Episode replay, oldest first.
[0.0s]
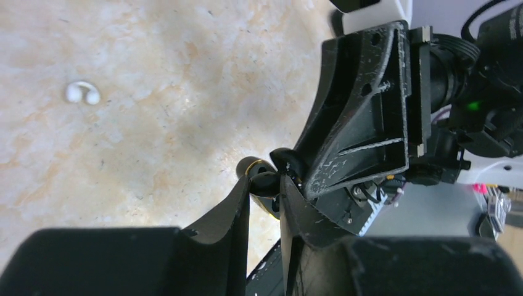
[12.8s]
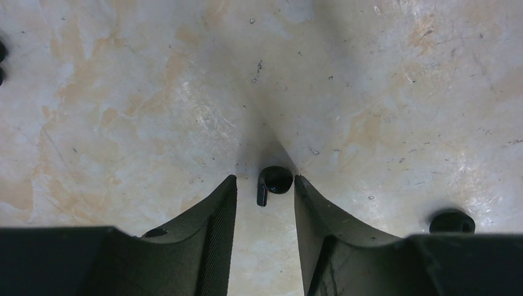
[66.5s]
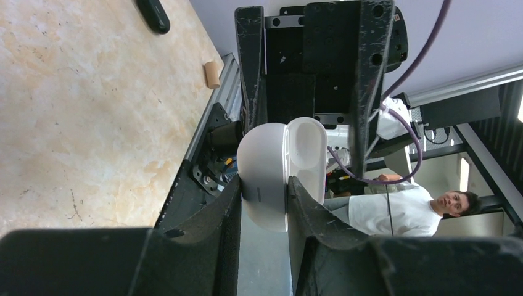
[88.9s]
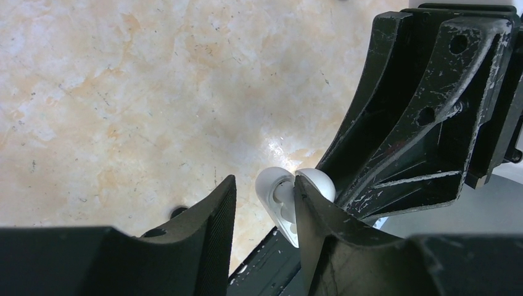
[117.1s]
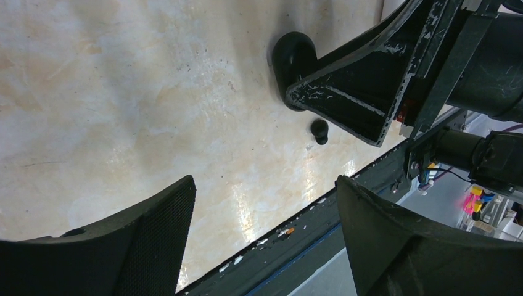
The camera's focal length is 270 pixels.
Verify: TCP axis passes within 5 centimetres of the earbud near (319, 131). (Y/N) N
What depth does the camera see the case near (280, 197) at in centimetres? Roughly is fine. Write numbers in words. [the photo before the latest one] fifteen centimetres
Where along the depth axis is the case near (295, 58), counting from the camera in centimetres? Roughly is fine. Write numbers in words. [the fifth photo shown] twenty centimetres
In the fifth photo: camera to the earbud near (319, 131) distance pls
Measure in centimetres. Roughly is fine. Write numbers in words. twenty-seven centimetres
